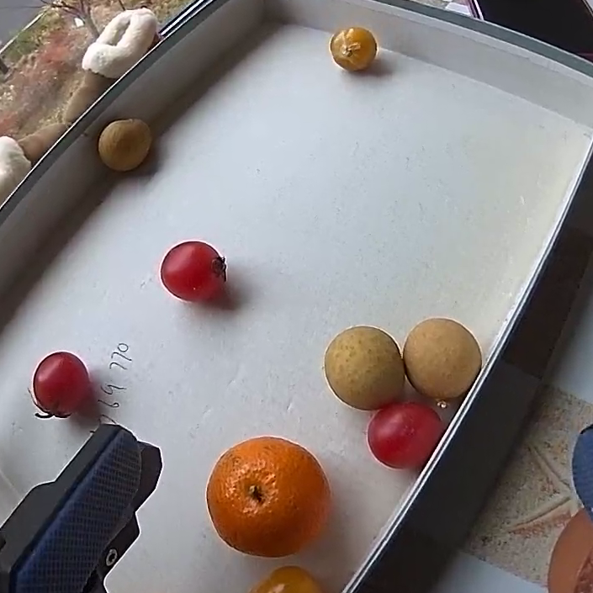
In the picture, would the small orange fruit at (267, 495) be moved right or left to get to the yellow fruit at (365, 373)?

right

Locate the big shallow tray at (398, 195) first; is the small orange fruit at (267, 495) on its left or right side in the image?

left

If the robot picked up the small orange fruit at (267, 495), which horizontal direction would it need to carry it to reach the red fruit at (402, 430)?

right

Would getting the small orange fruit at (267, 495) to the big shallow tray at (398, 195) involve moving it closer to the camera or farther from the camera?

farther

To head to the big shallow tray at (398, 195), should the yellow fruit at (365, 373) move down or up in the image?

up

